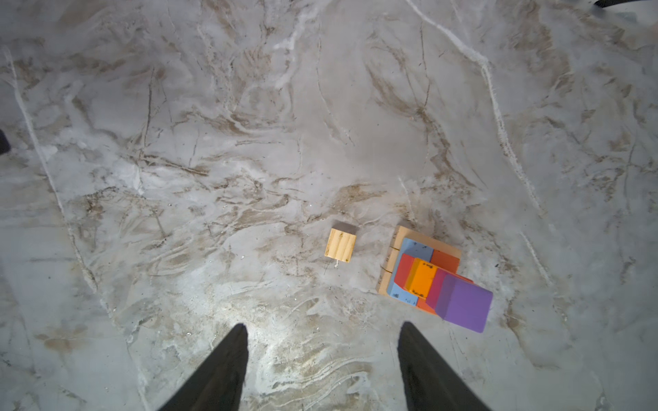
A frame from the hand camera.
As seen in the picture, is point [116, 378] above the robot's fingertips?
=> no
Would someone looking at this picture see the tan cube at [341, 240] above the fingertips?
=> yes
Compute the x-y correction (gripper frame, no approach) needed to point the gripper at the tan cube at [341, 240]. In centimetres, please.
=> right by 2.2 cm, down by 6.3 cm
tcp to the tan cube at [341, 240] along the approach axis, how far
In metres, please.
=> 0.152 m
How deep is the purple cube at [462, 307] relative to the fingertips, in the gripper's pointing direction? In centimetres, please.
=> 5.5 cm
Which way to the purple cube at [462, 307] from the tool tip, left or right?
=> right
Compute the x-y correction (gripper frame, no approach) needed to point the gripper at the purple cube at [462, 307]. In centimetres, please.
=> right by 10.2 cm, down by 5.0 cm
